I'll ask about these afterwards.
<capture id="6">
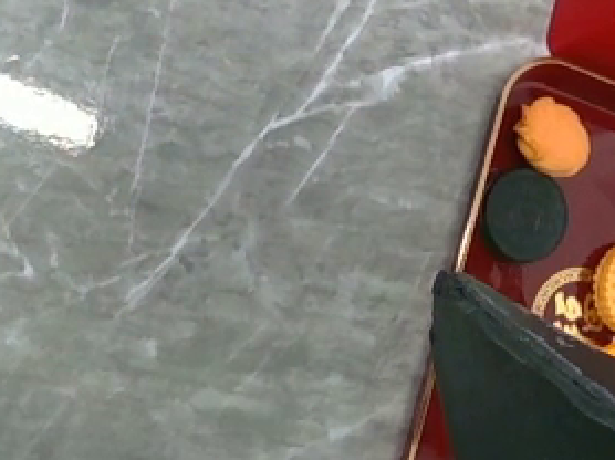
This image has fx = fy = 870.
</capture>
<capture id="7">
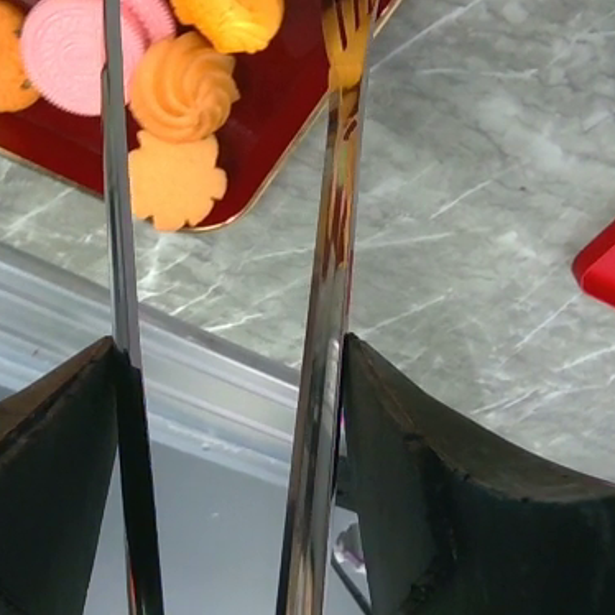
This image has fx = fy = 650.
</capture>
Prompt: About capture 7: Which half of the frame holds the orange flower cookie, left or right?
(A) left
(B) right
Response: (A)

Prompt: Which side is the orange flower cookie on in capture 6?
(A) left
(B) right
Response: (B)

